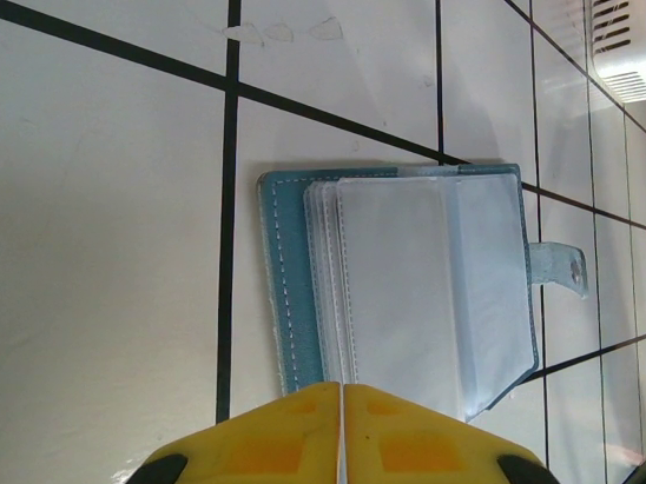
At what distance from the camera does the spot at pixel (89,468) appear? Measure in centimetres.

It's roughly 9.4 centimetres from the lens.

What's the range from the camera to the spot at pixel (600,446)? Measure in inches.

12.1 inches or so.

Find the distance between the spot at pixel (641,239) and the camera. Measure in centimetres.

Somewhere near 42.0 centimetres.

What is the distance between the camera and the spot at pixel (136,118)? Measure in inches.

Roughly 4.1 inches from the viewpoint.

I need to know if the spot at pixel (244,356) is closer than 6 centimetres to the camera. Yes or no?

no

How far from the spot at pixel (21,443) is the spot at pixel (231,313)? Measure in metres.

I'd say 0.049 metres.

